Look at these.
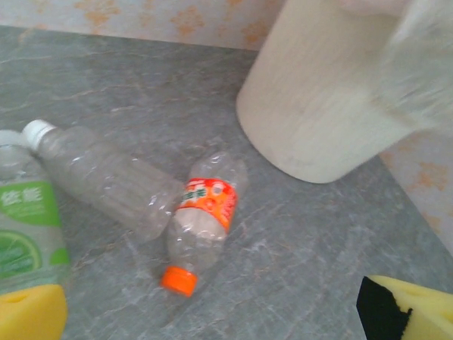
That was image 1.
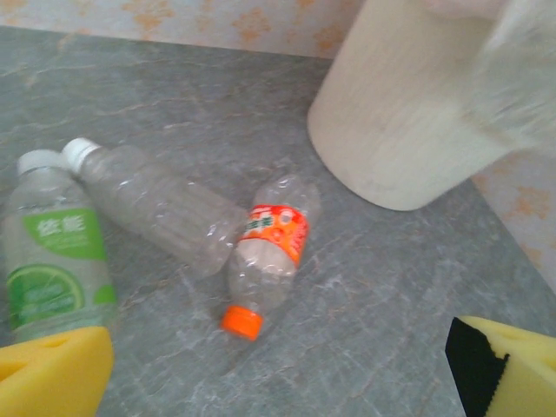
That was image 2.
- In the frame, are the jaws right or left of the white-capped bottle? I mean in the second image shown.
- right
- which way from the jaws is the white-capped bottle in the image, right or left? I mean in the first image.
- left
